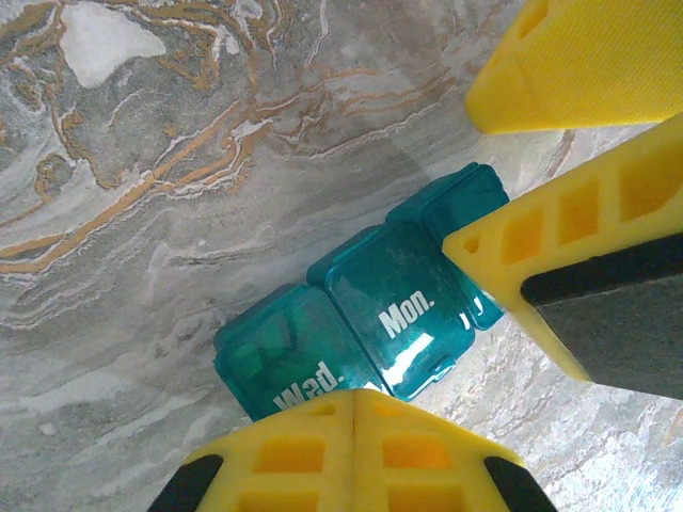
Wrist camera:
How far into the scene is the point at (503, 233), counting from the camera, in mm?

82

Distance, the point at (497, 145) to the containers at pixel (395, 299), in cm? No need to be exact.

8

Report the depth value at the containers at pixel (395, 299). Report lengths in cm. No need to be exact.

10

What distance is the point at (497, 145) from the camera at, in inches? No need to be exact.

6

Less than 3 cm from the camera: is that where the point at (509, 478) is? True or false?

false

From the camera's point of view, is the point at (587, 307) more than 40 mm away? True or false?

true

